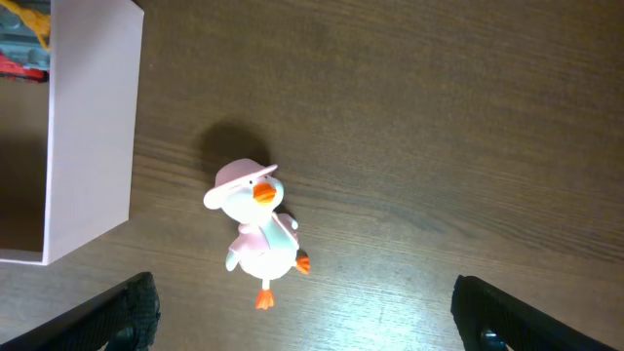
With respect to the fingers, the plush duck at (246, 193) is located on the left.
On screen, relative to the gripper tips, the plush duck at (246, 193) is higher.
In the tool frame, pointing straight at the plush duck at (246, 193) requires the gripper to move down.
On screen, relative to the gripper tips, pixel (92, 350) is lower.
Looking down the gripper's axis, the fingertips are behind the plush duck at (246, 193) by 14.8 cm.
